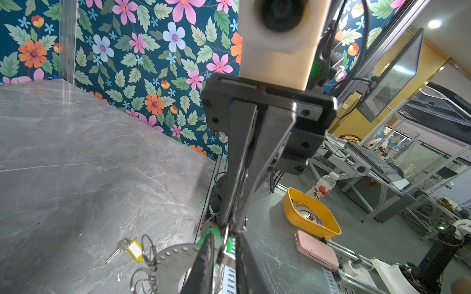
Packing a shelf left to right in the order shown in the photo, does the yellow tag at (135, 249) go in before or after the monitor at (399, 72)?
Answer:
before
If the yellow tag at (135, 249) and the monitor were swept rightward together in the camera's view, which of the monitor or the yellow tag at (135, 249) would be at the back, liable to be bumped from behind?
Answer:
the yellow tag
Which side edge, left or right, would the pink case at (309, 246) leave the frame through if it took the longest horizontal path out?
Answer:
left
